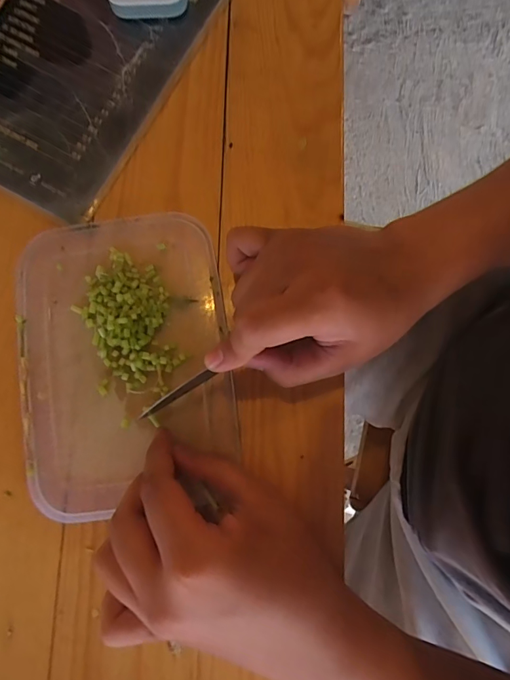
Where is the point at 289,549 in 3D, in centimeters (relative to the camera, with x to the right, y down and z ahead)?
(1.8, 10.9, 21.6)

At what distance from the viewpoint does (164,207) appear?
0.30 metres

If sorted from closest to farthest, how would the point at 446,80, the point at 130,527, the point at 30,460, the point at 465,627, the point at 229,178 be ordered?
1. the point at 130,527
2. the point at 30,460
3. the point at 229,178
4. the point at 465,627
5. the point at 446,80

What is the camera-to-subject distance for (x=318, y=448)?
27.1 cm

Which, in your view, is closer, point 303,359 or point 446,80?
point 303,359

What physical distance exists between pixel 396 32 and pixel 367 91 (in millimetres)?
221

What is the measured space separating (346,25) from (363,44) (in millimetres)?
74

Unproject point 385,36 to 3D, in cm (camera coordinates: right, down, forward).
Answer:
(37.2, -86.4, 118.6)

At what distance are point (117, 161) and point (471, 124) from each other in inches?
46.40

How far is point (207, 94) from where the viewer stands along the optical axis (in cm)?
31.1

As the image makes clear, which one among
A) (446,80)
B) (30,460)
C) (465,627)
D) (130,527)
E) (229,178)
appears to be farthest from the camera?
(446,80)

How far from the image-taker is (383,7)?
119.9cm

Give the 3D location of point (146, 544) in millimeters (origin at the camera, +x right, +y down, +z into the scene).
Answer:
(-55, 104, 212)

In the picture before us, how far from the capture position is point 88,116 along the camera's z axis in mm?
308

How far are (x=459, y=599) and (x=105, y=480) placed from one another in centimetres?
35.7

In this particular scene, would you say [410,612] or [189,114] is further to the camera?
[410,612]

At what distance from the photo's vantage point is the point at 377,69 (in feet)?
3.81

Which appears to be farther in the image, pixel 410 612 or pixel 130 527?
pixel 410 612

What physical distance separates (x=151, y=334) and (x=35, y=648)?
204 millimetres

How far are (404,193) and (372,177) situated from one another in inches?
3.69

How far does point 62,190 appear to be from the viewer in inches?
11.77

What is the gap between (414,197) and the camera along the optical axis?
1086mm

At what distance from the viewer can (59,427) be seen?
270mm
